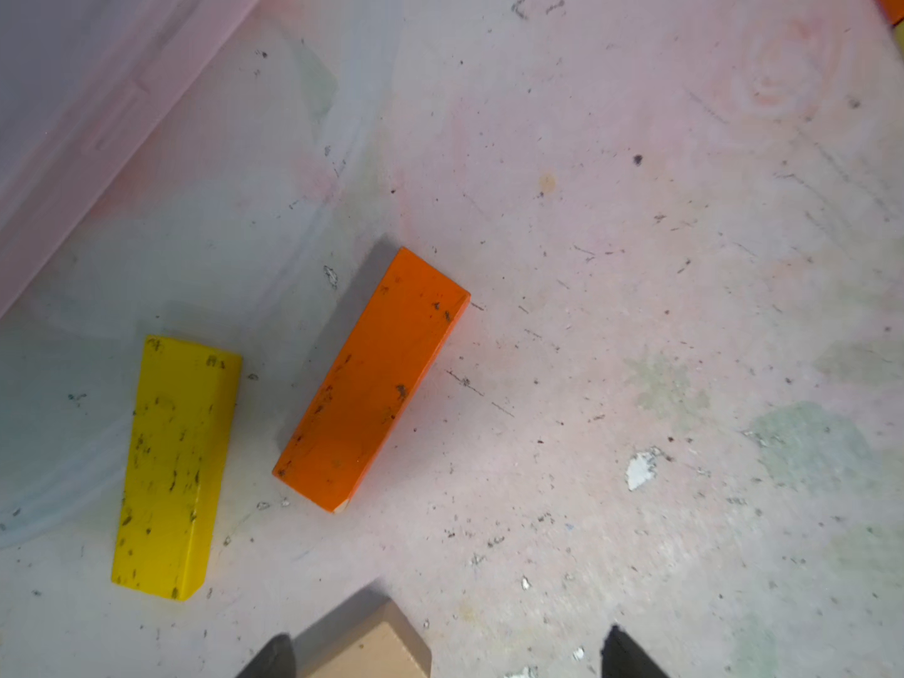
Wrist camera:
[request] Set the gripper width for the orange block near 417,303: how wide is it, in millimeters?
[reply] 28
